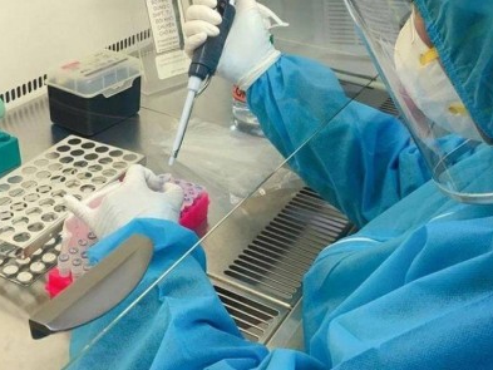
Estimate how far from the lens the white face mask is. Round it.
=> 1.0 m
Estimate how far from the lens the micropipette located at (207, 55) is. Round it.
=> 1.3 m
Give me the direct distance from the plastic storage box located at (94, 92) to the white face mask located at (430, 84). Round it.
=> 0.5 m
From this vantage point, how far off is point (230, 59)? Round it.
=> 1.3 m
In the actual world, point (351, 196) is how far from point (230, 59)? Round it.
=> 0.2 m
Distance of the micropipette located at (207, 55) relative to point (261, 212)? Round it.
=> 0.2 m
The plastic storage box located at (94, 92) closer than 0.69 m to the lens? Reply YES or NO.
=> NO
